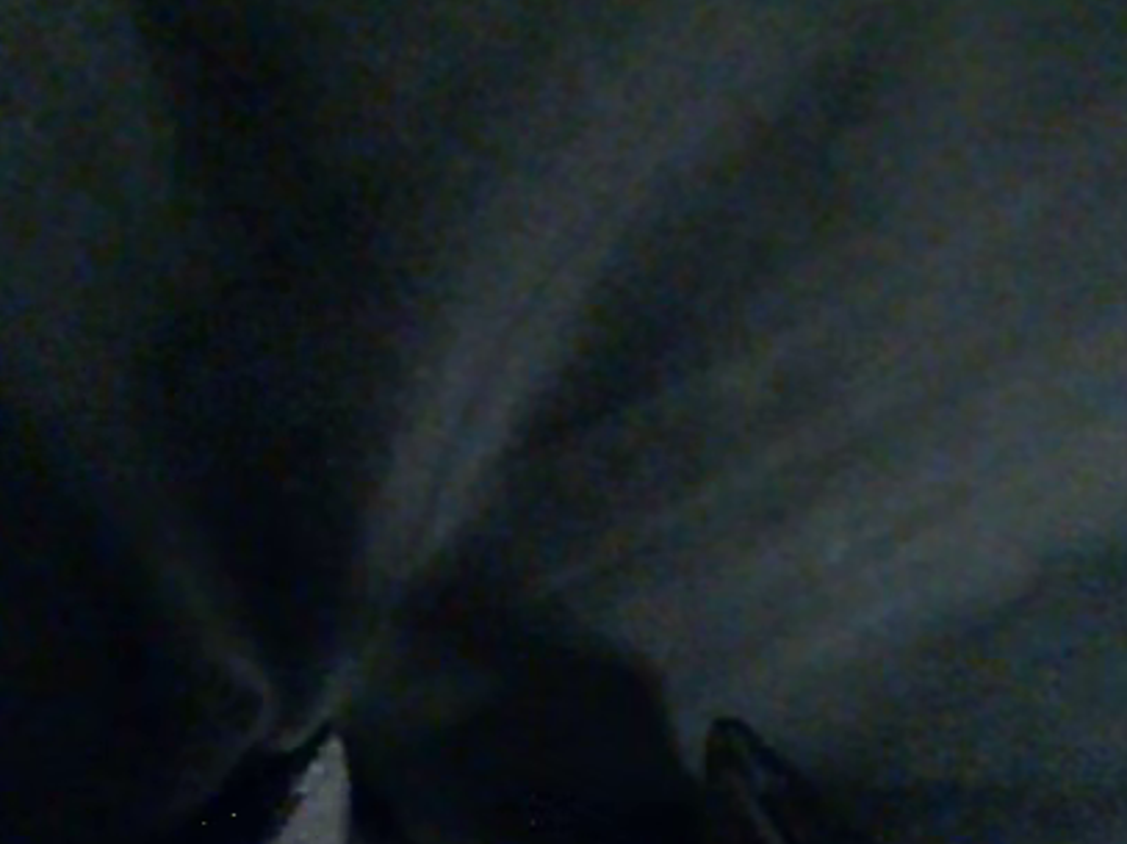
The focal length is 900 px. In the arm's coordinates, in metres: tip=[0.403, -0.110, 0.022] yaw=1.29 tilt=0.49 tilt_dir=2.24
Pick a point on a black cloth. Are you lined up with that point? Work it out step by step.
Black cloth: at (754, 311)
Going straight down, the gripper lands at: (497, 733)
Offset right in the image ≈ 0.032 m
Offset up in the image ≈ 0.050 m
Image right, in the arm's axes = (cos(yaw), sin(yaw)) = (cos(1.29), sin(1.29)) = (0.277, 0.961)
Image up, in the arm's axes = (-sin(yaw), cos(yaw)) = (-0.961, 0.277)
Move = offset right × image right + offset up × image up = 0.032 × (0.277, 0.961) + 0.050 × (-0.961, 0.277) = (-0.039, 0.045) m
Target = tip + move = (0.403, -0.110) + (-0.039, 0.045) = (0.364, -0.065) m
Distance to move = √((-0.039)² + 0.045²) = 0.060 m
Lined up (within 0.02 m)? 0.060 ≥ 0.02, so no
